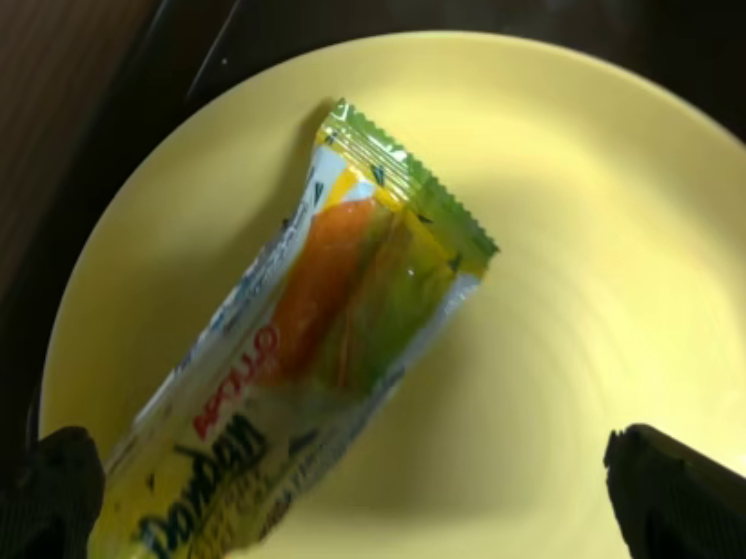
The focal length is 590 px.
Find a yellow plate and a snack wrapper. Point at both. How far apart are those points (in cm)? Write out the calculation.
Yellow plate: pixel (663, 313), depth ~ 13.7 cm
Snack wrapper: pixel (353, 287), depth ~ 14.3 cm
Difference across the image ~ 7.3 cm
Depth difference = 14.3 - 13.7 = 0.6 cm
Straight-line distance = sqrt(difference across the image**2 + depth difference**2) = sqrt(7.3**2 + 0.6**2) = 7.3 cm
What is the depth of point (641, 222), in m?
0.136
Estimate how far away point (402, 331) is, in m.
0.141
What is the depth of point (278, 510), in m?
0.142
